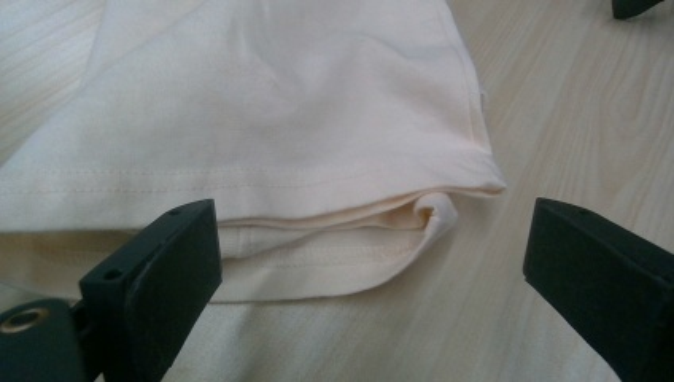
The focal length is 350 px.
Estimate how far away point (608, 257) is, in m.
0.069
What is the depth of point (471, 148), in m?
0.142
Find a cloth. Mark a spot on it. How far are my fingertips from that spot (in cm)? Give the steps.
Where the fingertips would meet: at (366, 214), depth: about 11.4 cm
Cloth: at (288, 107), depth: about 14.1 cm
Forward = object depth - fingertip depth = 14.1 - 11.4 = 2.7 cm
Right of the fingertips: about -3.0 cm
Down from the fingertips: about -4.2 cm
Distance = sqrt(forward^2 + right^2 + down^2) = sqrt(2.7^2 + (-3.0)^2 + (-4.2)^2) = 5.8 cm
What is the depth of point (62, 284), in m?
0.125
